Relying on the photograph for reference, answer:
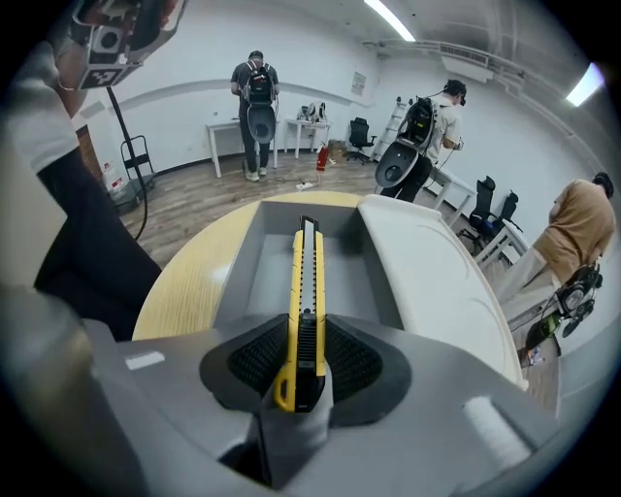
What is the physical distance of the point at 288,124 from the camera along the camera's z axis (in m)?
2.57

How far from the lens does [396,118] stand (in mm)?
2391

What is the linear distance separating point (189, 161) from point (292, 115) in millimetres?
2259

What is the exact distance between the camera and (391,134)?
2.64 metres

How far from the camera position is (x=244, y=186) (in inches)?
70.02

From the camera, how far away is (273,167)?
2.33m

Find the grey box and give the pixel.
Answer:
(254, 281)

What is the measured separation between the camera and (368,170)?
9.579ft

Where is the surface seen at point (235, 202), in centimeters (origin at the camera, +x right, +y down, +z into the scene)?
(-83.8, -48.4, 153.2)

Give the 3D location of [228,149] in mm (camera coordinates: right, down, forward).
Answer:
(-1647, -1945, 2474)

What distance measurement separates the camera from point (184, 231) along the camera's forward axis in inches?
45.62

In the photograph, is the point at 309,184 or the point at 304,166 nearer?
the point at 309,184

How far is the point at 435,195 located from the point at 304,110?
317.8cm

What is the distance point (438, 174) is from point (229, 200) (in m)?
2.14

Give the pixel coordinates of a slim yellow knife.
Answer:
(302, 281)

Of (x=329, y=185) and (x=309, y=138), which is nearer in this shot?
(x=329, y=185)

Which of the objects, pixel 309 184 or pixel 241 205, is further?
pixel 309 184

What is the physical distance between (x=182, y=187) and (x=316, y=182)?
2.01m

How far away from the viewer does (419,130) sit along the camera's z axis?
815 mm
